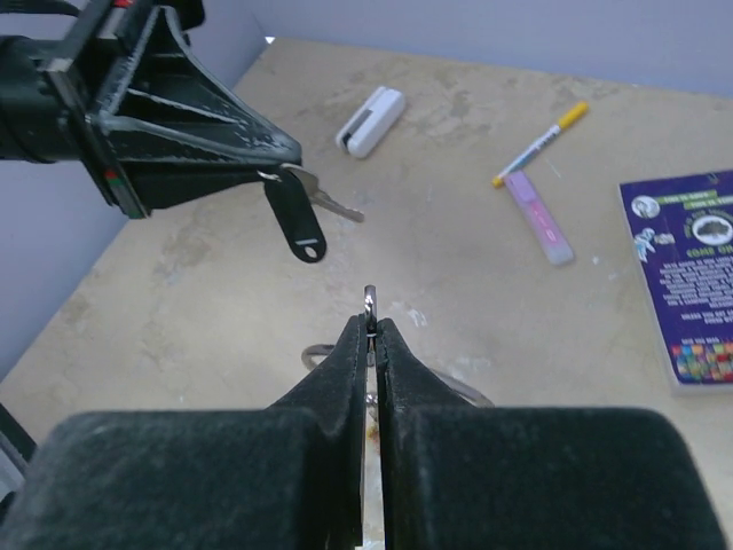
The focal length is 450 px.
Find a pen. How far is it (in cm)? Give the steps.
Location: (570, 117)
Endpoints: (493, 183), (587, 103)
Apparent size = sqrt((587 - 493)**2 + (183 - 103)**2) = 123 px
Actual size ~ 14.4 cm
Distance = focal length * actual size / apparent size = 450 * 14.4 / 123 = 52.7 cm
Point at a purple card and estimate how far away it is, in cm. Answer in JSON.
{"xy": [680, 217], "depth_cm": 40.3}
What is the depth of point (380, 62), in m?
0.663
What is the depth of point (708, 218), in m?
0.396
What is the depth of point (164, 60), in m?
0.220
